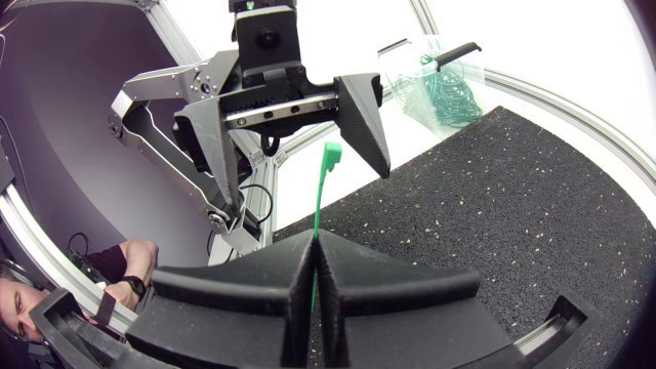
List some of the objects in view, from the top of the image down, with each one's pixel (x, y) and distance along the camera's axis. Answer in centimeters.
1. clear plastic bin: [445, 101], 39.5 cm
2. green wire bundle: [453, 104], 39.9 cm

